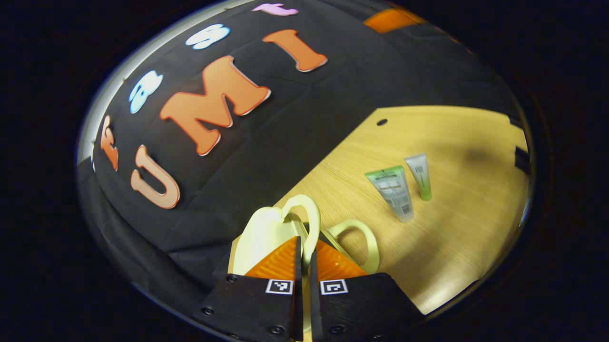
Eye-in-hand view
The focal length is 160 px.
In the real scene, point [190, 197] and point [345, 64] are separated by 93.7 centimetres, point to point.
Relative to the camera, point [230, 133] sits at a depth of 48.1 centimetres.
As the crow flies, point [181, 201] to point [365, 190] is 72.4 centimetres.
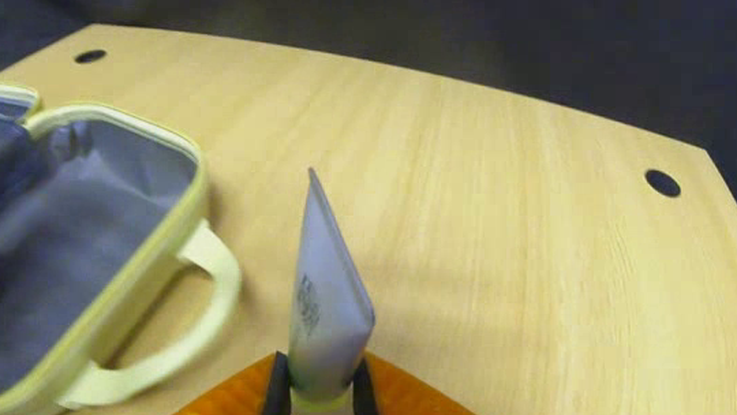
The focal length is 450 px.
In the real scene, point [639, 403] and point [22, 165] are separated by 57.1 centimetres, point to point.
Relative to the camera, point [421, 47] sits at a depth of 58.3 centimetres.
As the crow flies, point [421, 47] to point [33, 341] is 59.5 centimetres.
